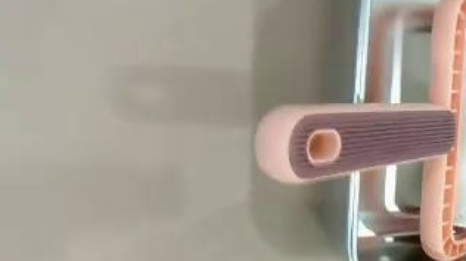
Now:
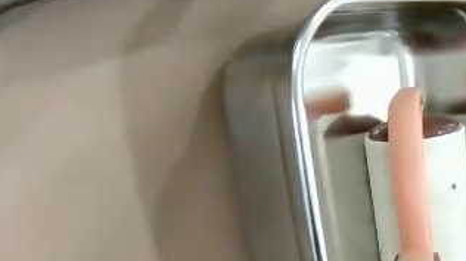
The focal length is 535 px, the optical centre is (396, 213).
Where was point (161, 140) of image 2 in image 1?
out of view
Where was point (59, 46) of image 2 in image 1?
out of view
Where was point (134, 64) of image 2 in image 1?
out of view
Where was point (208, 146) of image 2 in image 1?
out of view
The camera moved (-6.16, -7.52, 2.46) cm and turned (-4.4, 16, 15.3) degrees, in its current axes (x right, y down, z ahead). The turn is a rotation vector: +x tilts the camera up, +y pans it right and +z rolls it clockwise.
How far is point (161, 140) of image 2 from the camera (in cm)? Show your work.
Match in image 1: out of view, so can't triangulate
Depth: about 17.0 cm
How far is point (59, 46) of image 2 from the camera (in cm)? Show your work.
Match in image 1: out of view, so can't triangulate
Depth: about 13.6 cm
